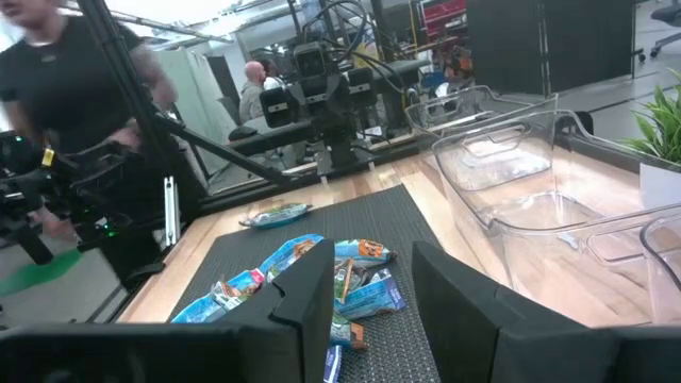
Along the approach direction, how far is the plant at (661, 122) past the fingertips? about 21.2cm
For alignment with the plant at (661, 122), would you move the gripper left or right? right
